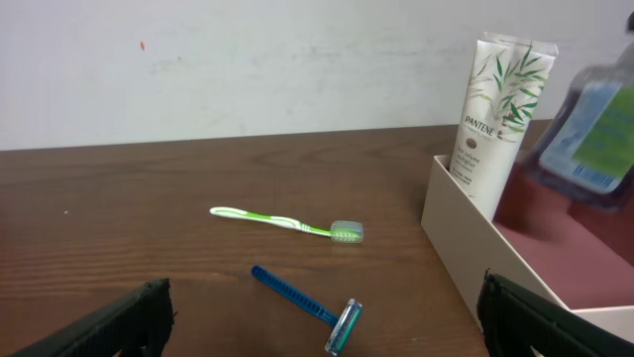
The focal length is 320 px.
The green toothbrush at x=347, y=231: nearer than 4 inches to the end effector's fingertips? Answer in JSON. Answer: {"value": false}
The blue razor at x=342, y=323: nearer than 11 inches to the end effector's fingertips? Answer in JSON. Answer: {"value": true}
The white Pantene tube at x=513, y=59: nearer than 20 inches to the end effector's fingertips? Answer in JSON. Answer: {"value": true}
